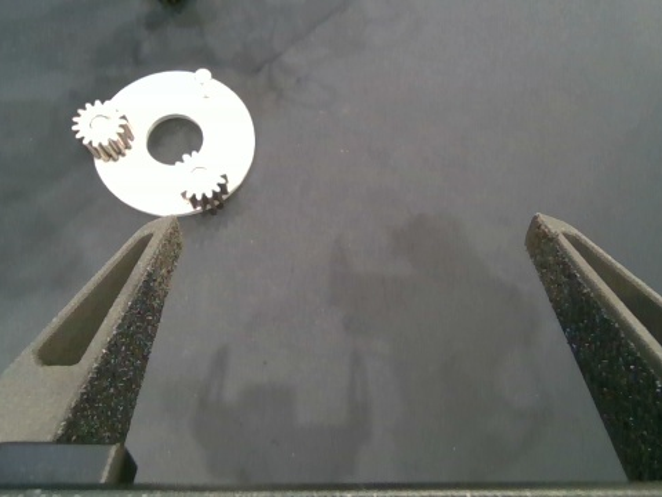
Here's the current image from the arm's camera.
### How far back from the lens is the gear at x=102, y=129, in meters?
0.369 meters.

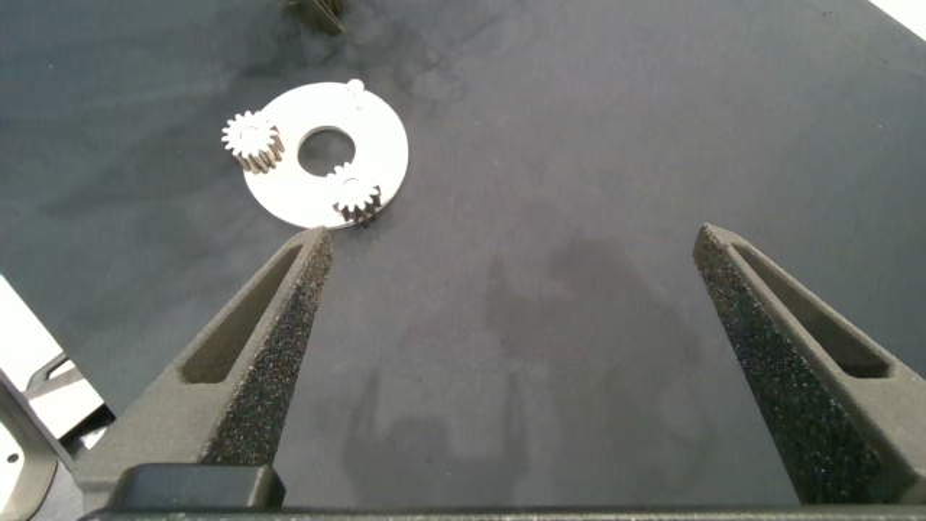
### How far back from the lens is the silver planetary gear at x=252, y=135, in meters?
0.380 meters.

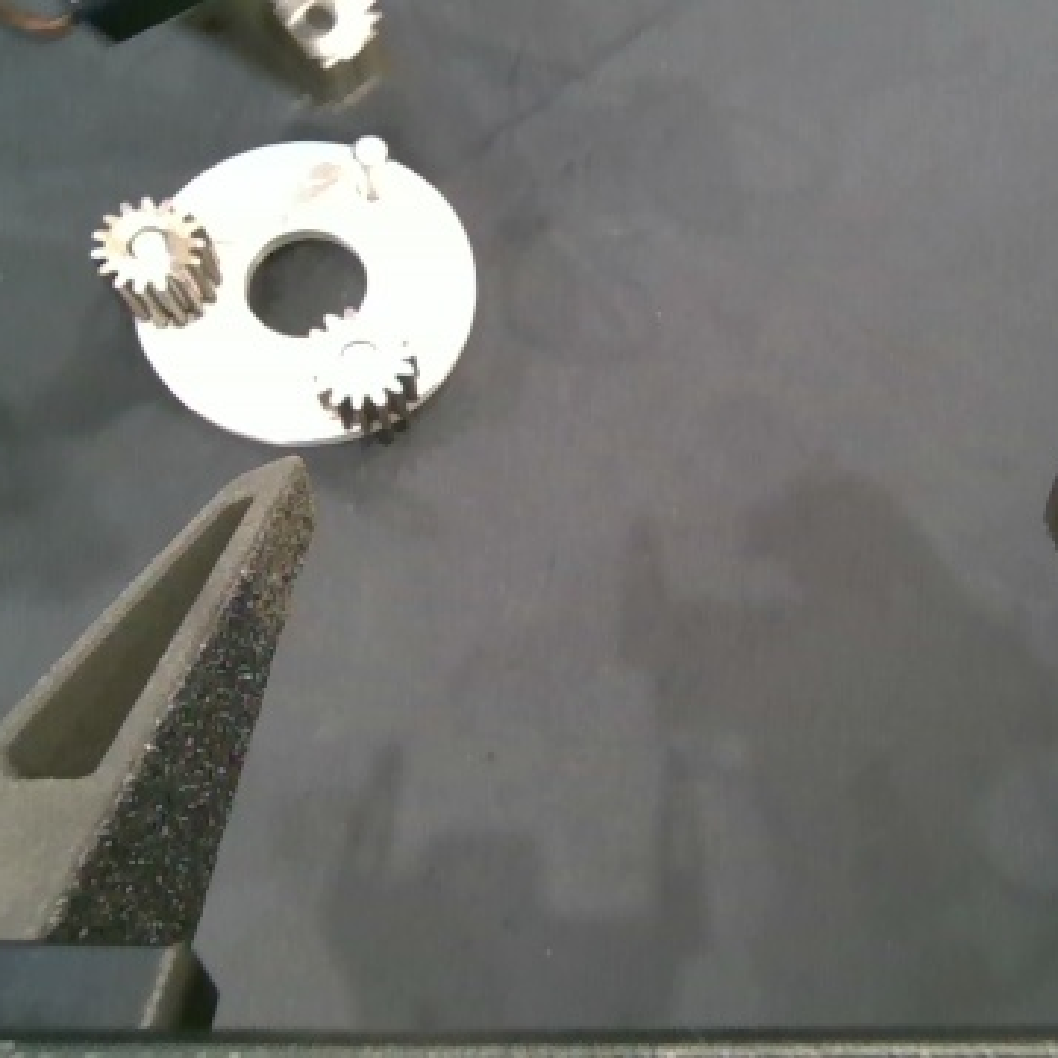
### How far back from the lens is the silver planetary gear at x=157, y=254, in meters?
0.373 meters.

